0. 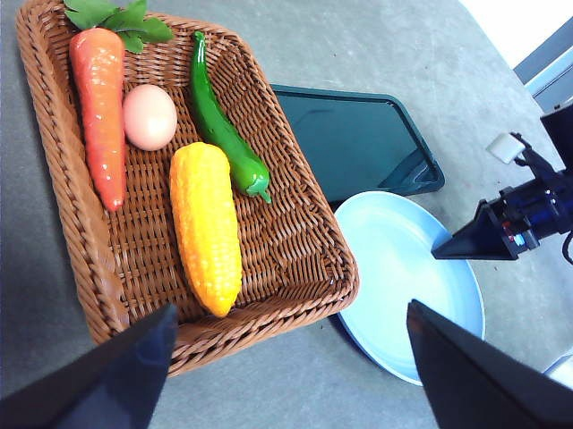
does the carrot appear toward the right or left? left
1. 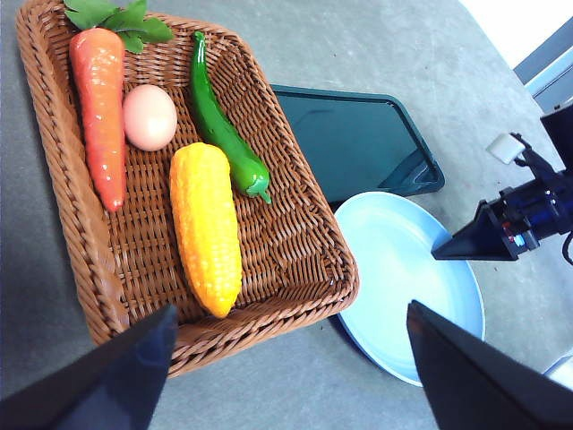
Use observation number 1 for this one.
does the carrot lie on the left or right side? left
